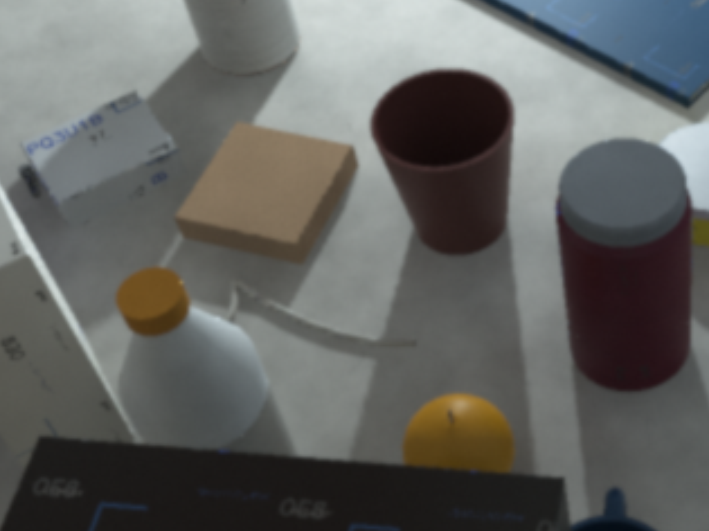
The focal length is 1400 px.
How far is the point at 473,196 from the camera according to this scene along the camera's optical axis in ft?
2.817

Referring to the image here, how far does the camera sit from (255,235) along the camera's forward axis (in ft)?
3.034

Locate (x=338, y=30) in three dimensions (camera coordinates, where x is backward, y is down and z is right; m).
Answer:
(-1.072, -0.177, -0.010)

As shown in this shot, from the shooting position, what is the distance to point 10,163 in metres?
1.038

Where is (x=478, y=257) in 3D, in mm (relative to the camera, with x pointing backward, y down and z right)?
(-907, -5, 80)

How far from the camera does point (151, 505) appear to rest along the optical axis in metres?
0.498

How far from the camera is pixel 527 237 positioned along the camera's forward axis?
0.911 meters

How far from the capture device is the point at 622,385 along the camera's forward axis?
2.655ft

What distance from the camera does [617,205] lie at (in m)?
0.717

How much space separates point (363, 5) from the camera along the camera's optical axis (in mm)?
1086
